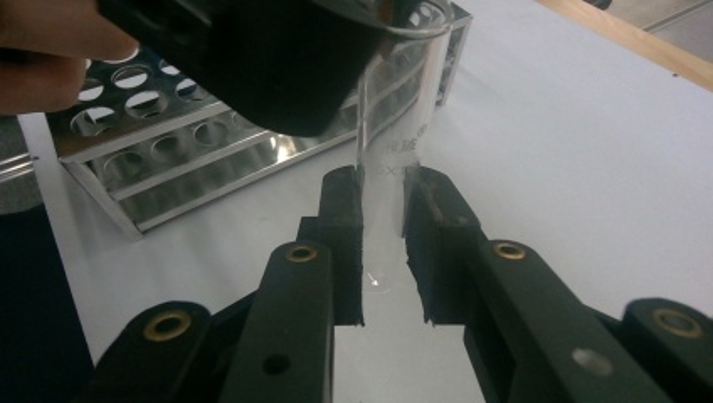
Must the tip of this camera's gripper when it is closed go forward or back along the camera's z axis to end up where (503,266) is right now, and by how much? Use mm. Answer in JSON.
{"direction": "back", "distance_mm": 43}

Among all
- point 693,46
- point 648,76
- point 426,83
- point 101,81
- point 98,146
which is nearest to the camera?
point 426,83

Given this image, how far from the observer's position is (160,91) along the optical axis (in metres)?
0.18

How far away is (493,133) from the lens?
27.8cm

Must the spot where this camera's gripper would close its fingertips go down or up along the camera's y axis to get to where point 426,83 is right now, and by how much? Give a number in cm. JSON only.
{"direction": "up", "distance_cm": 3.2}

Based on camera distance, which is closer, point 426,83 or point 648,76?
point 426,83

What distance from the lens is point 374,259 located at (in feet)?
0.34

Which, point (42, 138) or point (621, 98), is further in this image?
point (621, 98)

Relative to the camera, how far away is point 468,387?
0.572ft

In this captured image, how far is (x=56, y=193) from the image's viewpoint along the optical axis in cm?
22.5

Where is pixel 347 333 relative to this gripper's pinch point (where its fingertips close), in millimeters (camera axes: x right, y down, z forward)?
(-13, 58, 73)

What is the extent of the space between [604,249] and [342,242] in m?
0.21

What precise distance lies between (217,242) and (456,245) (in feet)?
0.55

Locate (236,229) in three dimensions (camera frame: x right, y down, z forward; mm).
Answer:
(-71, 16, 217)

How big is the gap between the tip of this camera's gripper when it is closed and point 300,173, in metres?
0.14

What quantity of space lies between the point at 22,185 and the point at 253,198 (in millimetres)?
1190

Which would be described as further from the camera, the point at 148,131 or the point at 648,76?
the point at 648,76

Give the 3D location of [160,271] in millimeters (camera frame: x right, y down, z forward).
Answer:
(-107, 38, 200)

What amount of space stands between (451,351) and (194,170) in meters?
0.17

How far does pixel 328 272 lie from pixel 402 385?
13.1cm

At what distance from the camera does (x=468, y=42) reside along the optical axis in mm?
349

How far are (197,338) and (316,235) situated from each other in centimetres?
3.1

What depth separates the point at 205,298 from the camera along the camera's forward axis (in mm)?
193

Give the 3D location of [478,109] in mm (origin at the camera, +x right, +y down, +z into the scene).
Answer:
(99, -74, 292)

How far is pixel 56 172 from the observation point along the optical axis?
9.23 inches

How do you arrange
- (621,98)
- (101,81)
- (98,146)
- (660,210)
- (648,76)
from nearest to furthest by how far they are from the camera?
(98,146) → (101,81) → (660,210) → (621,98) → (648,76)

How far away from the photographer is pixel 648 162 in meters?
0.27
